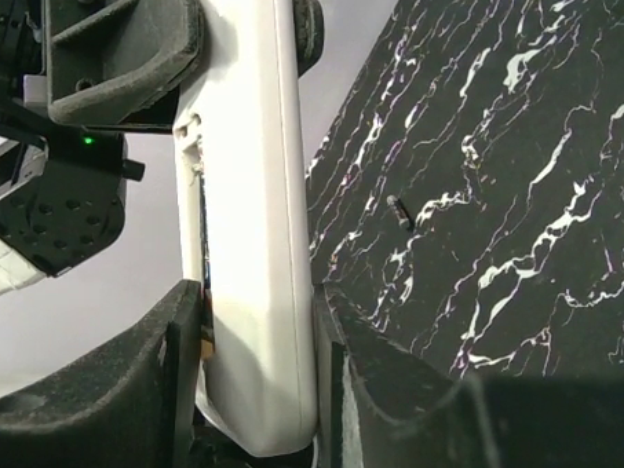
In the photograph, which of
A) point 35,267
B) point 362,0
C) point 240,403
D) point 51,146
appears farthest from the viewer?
point 362,0

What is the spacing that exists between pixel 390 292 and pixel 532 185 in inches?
6.40

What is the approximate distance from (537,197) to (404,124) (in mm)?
211

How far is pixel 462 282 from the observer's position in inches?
19.57

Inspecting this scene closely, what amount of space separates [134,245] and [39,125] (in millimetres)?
489

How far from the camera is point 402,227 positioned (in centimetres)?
58.3

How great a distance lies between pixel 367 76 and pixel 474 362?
0.407 m

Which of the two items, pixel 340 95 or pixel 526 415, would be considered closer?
pixel 526 415

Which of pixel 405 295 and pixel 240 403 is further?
pixel 405 295

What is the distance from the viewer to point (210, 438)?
0.466m

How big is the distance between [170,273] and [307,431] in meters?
0.682

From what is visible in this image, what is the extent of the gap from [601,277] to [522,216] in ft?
0.279

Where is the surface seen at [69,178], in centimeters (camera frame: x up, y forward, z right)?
(2.7, 28.4, -11.8)

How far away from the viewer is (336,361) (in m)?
0.100

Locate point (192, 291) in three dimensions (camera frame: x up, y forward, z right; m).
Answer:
(-0.013, 0.135, -0.027)

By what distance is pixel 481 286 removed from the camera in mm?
480

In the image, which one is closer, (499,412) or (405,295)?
(499,412)

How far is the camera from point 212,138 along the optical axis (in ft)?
0.432

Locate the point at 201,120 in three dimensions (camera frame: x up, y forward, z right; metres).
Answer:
(0.026, 0.134, -0.025)

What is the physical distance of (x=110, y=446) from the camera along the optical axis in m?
0.071

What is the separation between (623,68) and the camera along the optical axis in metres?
0.444

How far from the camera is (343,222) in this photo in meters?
0.668

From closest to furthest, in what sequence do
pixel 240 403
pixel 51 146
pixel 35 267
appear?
pixel 240 403 → pixel 51 146 → pixel 35 267
